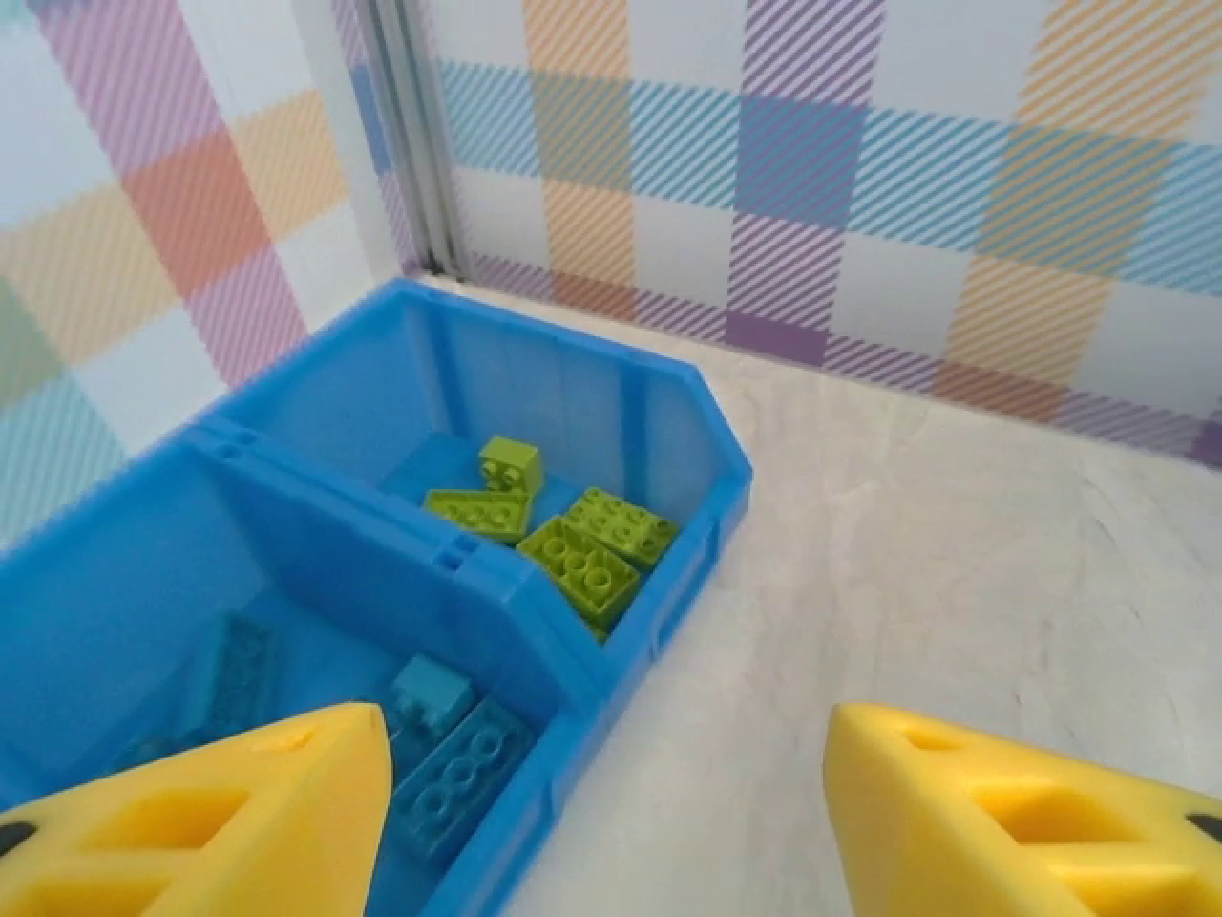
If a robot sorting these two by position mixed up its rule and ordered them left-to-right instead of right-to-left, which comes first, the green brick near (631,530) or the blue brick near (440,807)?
The blue brick.

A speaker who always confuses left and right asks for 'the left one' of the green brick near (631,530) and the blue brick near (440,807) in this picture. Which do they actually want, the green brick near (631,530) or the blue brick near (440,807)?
The green brick.

